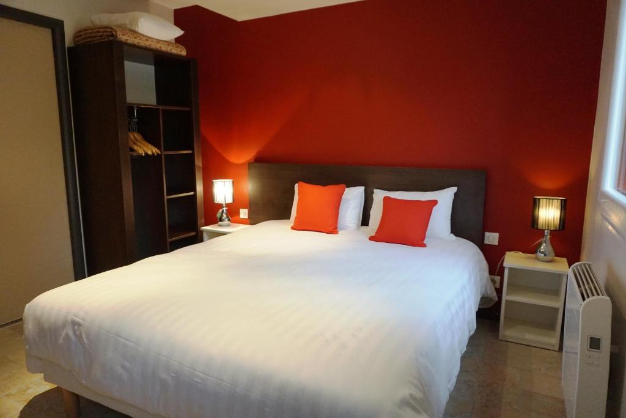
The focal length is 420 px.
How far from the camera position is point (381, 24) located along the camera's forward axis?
3.38 meters

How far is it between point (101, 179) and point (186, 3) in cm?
182

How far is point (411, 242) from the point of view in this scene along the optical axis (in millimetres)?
2871

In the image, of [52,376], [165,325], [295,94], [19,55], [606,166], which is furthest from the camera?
[295,94]

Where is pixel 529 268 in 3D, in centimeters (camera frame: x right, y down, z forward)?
(141, 39, 276)

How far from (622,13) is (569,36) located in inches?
21.9

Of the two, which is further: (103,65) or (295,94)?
(295,94)

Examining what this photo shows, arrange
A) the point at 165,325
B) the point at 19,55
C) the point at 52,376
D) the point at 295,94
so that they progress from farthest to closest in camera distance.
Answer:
the point at 295,94
the point at 19,55
the point at 52,376
the point at 165,325

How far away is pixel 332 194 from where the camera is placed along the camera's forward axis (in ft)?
11.1

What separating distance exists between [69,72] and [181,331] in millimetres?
2742

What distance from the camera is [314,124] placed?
3797 millimetres

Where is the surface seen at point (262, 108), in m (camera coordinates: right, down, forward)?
(-0.48, -0.96, 4.02)

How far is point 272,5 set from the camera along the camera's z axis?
3445 mm

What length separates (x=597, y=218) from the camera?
8.12 ft

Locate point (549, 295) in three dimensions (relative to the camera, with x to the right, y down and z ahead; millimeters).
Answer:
(1626, 596, 2902)

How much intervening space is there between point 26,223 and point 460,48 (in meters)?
3.50

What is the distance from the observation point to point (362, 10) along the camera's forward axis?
3434mm

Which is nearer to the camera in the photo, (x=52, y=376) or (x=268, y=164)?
(x=52, y=376)

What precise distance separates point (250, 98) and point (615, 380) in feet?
11.3

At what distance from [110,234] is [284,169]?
1554 millimetres

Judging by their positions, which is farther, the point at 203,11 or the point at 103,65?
the point at 203,11

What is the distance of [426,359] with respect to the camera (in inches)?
59.8

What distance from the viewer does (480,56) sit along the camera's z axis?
10.1 feet
